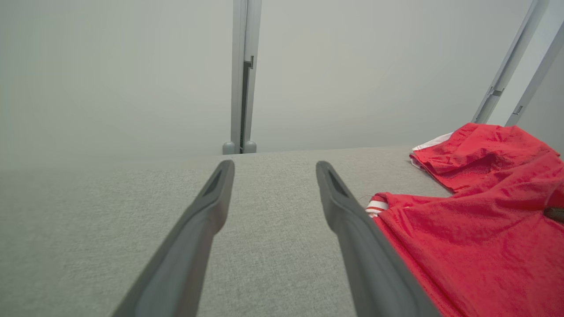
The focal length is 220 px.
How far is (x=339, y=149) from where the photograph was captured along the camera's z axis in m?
0.466

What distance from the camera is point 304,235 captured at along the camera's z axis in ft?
0.774

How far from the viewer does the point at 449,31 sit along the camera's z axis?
28.19 inches

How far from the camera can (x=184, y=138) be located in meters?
0.652

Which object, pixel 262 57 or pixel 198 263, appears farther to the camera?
pixel 262 57

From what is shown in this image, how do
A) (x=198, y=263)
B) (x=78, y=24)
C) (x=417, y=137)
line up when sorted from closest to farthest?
(x=198, y=263) < (x=78, y=24) < (x=417, y=137)

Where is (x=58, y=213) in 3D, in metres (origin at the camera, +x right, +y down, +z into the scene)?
(-0.249, 0.069, 0.231)

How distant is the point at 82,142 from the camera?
22.62 inches

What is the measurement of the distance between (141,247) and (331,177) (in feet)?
0.686

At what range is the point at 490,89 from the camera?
2.943ft

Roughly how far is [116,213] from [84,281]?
0.083 meters

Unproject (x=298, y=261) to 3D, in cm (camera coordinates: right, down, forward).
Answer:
(1.8, 10.6, 20.9)

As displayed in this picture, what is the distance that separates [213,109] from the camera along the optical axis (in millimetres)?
635

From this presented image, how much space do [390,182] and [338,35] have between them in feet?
1.577

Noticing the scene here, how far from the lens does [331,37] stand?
0.624 meters

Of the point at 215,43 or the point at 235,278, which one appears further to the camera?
the point at 215,43

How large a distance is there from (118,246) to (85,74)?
1.688 ft

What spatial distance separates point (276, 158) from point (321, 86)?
1.316 ft

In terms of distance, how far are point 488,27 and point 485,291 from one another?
99.6 cm

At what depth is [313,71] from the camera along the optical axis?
26.12 inches

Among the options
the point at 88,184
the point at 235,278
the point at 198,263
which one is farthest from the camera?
the point at 88,184

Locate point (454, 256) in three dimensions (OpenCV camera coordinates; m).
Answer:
(0.186, 0.110, 0.222)

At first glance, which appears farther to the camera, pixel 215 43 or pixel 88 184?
pixel 215 43
